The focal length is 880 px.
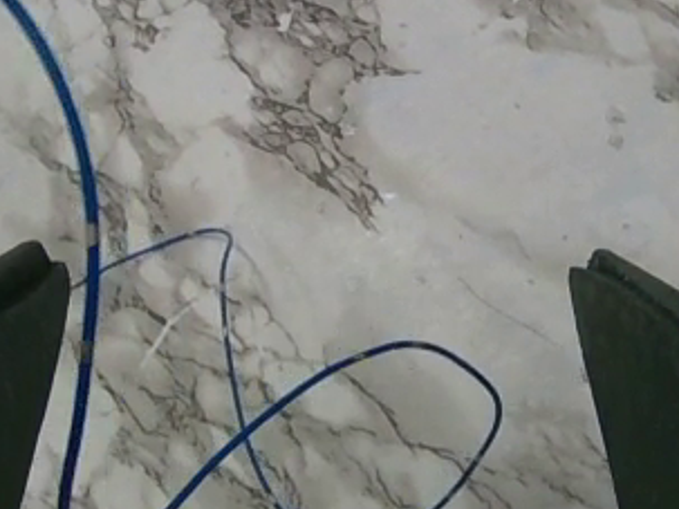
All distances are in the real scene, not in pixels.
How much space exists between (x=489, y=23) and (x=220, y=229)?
117 millimetres

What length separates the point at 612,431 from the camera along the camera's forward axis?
0.14m

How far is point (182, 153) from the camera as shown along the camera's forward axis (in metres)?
0.32

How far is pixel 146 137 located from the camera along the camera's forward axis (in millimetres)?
325

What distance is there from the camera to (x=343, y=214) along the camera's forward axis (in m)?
0.29

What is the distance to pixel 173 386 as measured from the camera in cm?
28.9

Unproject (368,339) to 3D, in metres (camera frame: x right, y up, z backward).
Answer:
(0.009, -0.026, -0.275)

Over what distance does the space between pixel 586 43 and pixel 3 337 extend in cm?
21.9

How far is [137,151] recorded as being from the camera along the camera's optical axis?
32.4 cm

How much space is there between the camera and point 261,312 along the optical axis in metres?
0.29

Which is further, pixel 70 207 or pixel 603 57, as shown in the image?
pixel 70 207

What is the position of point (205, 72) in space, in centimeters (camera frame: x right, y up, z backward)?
(-5.1, 6.9, -32.7)

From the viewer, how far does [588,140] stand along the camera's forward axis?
0.903 feet

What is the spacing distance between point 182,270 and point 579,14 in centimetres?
16.0

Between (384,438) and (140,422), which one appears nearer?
(384,438)

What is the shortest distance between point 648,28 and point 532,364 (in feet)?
0.39

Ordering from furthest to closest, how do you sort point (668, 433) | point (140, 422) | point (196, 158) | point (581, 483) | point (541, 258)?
point (196, 158) → point (140, 422) → point (541, 258) → point (581, 483) → point (668, 433)

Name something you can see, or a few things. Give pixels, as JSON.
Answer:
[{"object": "thin cable", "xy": [90, 180]}]
